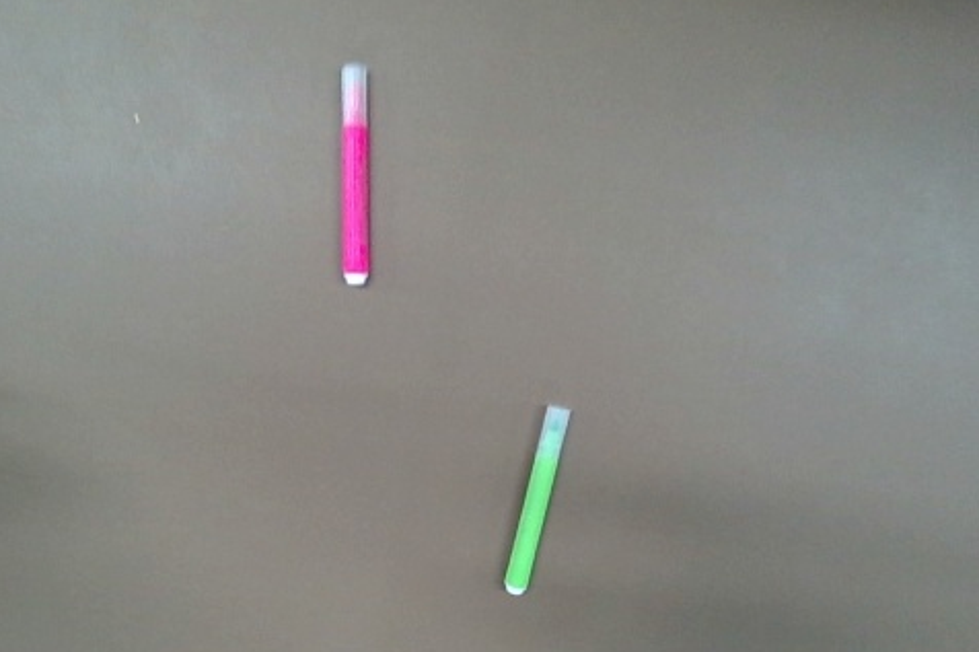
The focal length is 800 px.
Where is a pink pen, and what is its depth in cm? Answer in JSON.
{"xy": [352, 75], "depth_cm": 49.1}
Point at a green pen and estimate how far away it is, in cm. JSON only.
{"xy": [554, 420], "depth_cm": 53.3}
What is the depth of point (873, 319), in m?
0.521
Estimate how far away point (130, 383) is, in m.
0.535
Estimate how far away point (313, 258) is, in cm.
51.9
